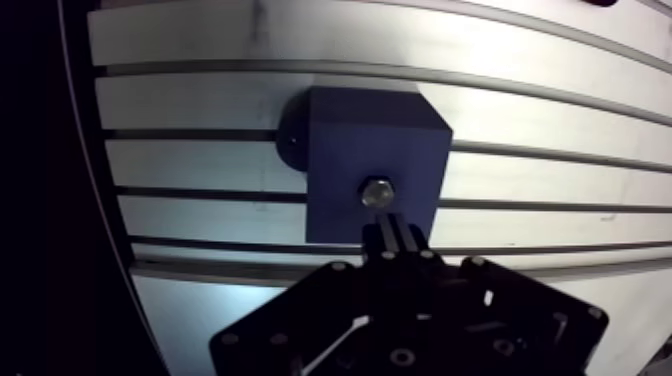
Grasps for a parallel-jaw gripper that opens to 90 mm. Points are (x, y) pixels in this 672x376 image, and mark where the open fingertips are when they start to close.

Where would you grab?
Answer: [[385, 211], [391, 74]]

